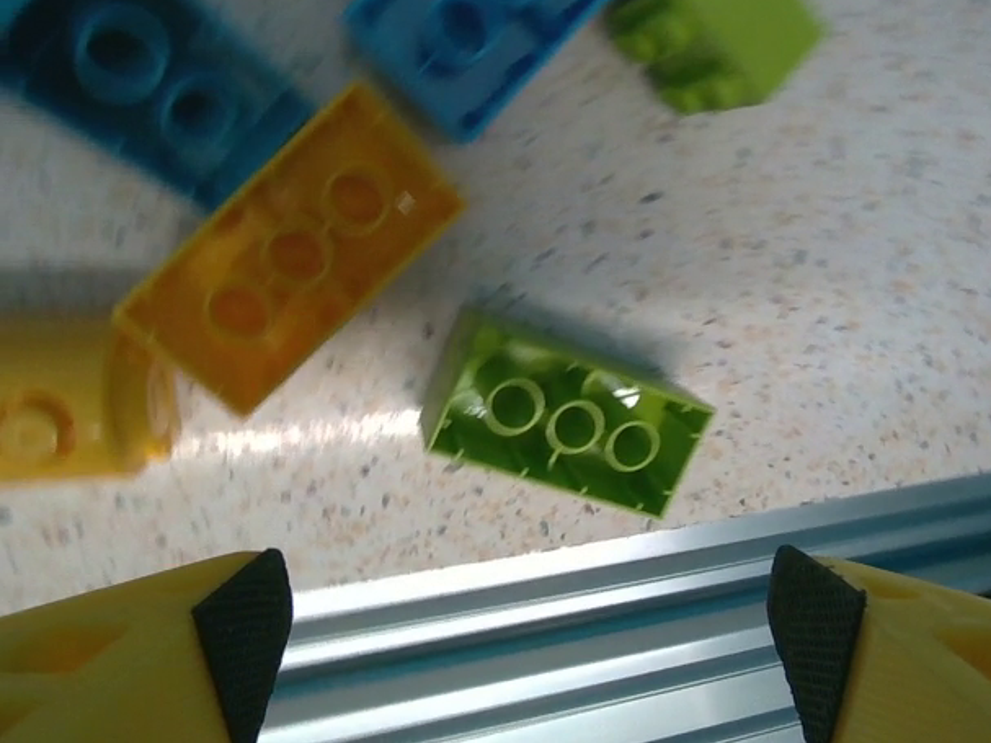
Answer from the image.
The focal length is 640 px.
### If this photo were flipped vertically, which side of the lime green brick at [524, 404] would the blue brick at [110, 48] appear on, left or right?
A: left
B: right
A: left

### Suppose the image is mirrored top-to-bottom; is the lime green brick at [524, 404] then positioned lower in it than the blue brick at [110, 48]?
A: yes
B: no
B: no

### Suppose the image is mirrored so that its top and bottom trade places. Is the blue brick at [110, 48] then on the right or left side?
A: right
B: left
B: left

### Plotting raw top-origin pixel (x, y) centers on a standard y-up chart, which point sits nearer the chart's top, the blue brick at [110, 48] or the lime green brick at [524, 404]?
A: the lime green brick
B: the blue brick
A: the lime green brick

